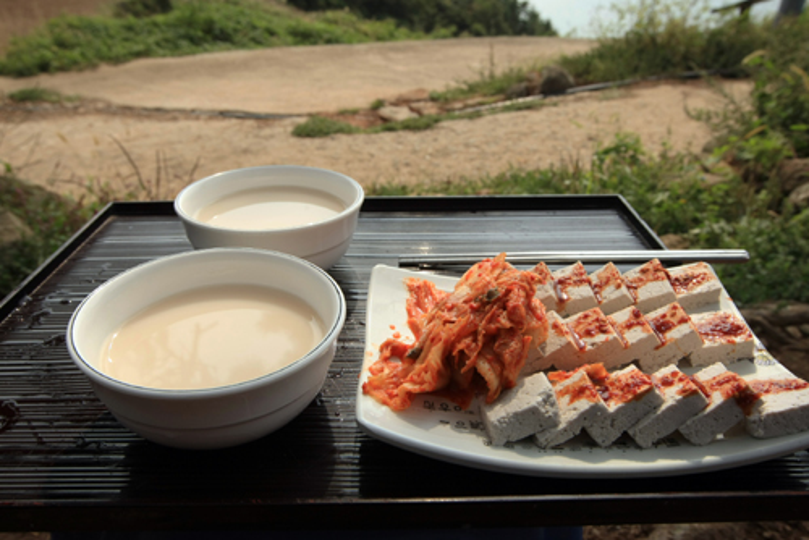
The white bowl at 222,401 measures 5.0 in across.
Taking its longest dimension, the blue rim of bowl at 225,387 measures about 5.0 in.
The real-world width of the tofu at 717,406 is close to 1.2 in.
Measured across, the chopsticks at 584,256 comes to 0.3 in.
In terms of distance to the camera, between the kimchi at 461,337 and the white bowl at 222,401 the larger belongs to the kimchi.
